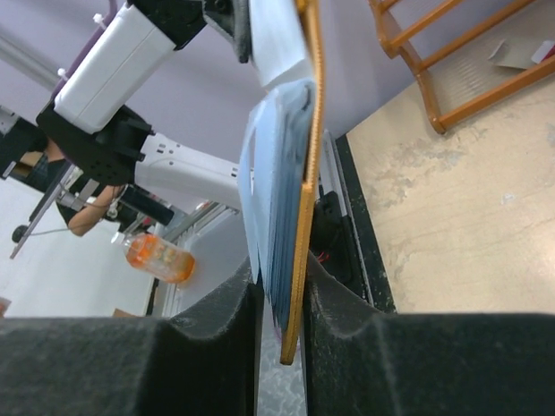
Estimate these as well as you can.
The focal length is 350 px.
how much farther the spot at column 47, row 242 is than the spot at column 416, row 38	199.0 centimetres
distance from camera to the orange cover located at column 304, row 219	9.6 centimetres
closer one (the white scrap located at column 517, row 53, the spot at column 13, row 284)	The white scrap located at column 517, row 53
